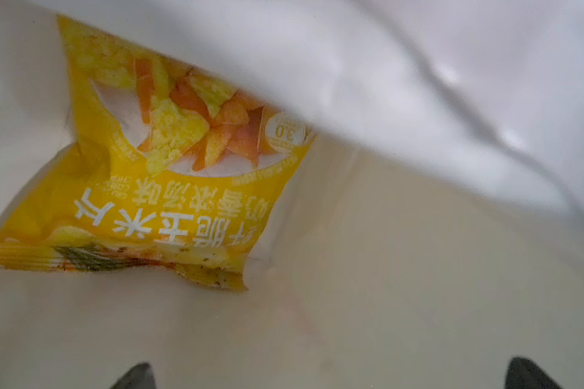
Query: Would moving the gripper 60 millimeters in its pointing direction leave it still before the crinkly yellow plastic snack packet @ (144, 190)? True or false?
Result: True.
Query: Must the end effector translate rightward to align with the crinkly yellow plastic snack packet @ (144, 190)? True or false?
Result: False.
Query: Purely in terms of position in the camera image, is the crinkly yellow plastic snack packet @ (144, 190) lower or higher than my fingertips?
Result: Higher.
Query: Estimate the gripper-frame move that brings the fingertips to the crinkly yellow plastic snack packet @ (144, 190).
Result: 111 millimeters left / 44 millimeters down / 148 millimeters forward.
